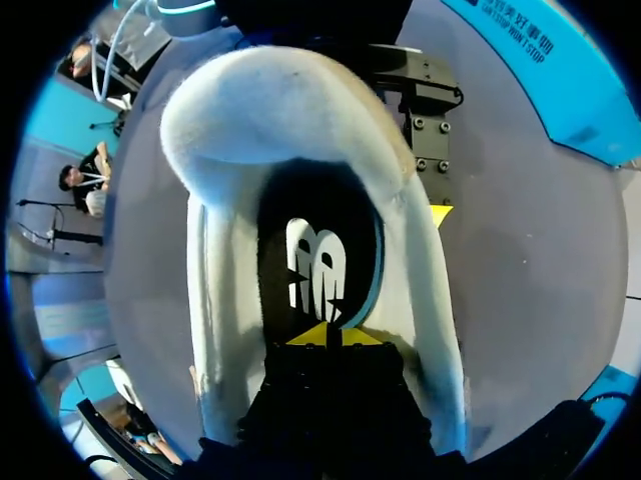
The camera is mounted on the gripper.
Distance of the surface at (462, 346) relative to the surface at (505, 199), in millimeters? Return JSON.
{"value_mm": 117}
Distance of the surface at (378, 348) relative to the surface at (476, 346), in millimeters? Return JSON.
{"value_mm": 103}
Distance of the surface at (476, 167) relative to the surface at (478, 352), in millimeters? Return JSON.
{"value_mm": 143}
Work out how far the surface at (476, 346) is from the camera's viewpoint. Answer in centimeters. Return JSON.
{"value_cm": 12.1}
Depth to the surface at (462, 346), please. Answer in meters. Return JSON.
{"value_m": 0.122}
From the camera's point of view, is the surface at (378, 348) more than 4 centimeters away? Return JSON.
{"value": true}
